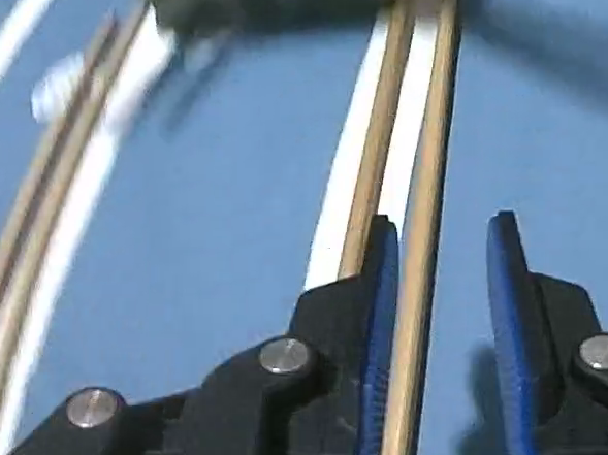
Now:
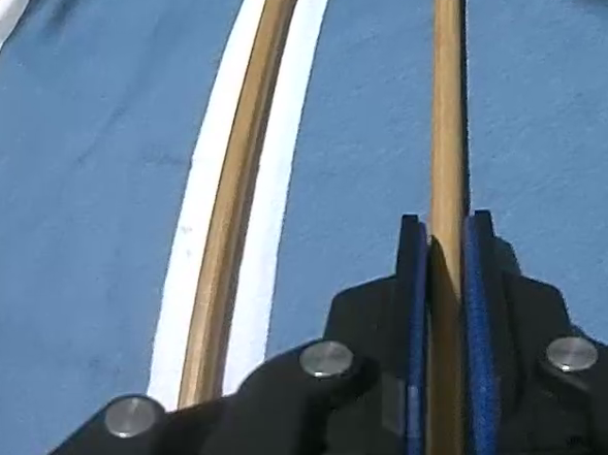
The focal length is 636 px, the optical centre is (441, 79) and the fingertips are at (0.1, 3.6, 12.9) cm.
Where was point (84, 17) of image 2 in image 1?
[197, 122]
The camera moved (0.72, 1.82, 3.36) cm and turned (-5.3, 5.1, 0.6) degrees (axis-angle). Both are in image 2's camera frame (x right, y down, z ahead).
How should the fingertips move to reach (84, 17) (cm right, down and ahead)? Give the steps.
Same point in image 1: (197, 122)
Lens distortion: too large to triangulate
Estimated depth ≈ 19.8 cm
Right of the camera ≈ -12.6 cm
Down from the camera ≈ -2.2 cm
Offset = (right, down, depth) − fingertips = (-12.6, -2.2, 19.8) − (0.1, 3.6, 12.9) = (-12.7, -5.8, 6.9) cm
Between the fingers? no
